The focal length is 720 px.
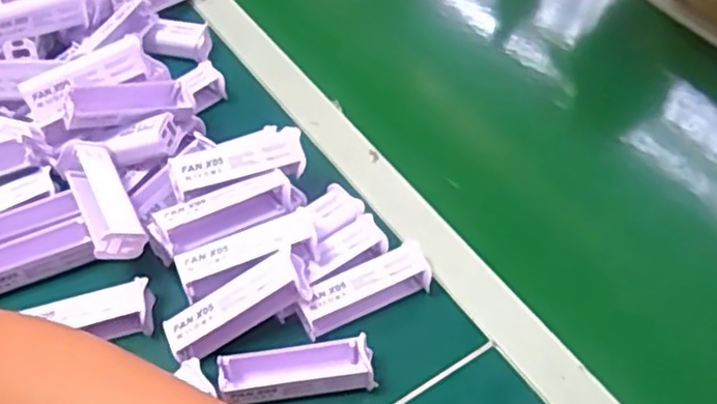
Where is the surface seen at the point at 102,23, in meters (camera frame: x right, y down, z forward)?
(-0.252, -0.176, 0.706)

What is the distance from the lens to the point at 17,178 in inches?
22.46

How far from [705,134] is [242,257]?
6.430ft

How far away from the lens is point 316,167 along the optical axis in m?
0.617

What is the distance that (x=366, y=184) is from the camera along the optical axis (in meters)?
0.628

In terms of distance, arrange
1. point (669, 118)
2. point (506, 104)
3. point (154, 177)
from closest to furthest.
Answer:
point (154, 177) < point (669, 118) < point (506, 104)

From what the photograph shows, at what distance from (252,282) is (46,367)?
148 millimetres

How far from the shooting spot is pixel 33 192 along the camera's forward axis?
1.871ft

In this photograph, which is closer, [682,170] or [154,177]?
[154,177]

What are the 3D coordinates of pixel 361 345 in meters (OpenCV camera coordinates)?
(0.002, 0.096, 0.480)

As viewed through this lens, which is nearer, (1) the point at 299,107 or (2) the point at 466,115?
(1) the point at 299,107

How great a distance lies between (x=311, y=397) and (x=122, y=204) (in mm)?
199

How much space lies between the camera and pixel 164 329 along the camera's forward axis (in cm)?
49.4

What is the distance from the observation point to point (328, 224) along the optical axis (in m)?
0.550

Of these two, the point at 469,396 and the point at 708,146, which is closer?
the point at 469,396

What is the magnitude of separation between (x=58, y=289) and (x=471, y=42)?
2.142m

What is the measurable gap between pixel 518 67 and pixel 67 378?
226.9 centimetres

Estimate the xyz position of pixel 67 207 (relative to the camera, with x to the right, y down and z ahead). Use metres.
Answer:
(-0.222, 0.004, 0.548)

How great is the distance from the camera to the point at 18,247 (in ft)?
1.741

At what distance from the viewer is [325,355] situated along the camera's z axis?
483mm

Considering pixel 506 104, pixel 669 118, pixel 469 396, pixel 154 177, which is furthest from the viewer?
pixel 506 104

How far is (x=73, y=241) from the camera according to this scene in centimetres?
53.3

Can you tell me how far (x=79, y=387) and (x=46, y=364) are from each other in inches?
1.00
